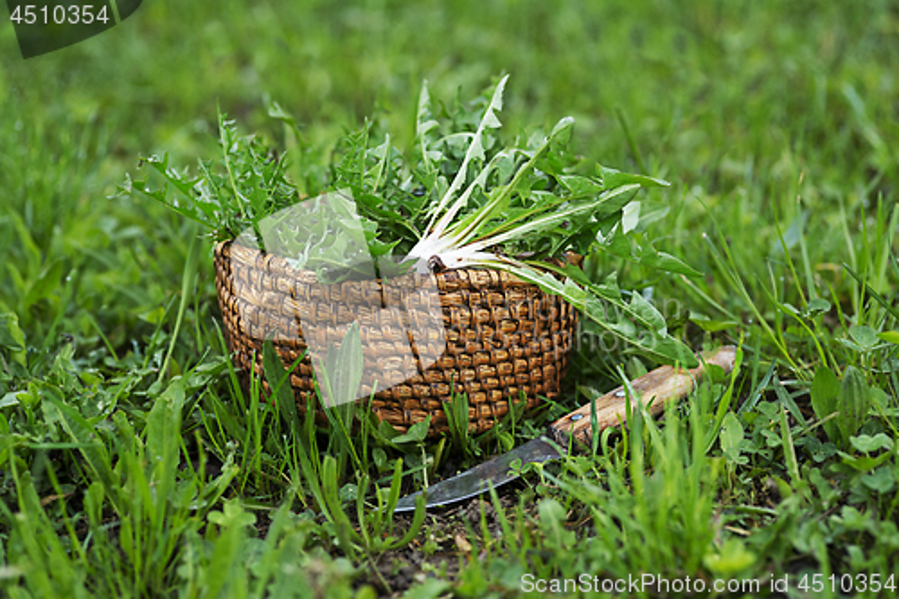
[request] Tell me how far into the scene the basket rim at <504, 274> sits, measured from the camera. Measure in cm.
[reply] Roughly 50.7 cm from the viewpoint.
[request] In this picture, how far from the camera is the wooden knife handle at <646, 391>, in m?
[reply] 0.538 m, roughly.
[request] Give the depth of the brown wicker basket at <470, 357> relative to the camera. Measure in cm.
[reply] Roughly 51.9 cm from the viewpoint.
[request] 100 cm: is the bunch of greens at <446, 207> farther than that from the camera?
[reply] No.
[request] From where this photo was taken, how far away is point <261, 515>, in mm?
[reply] The depth is 507 mm.
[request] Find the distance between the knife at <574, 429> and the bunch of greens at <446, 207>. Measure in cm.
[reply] That's roughly 14.2 cm.
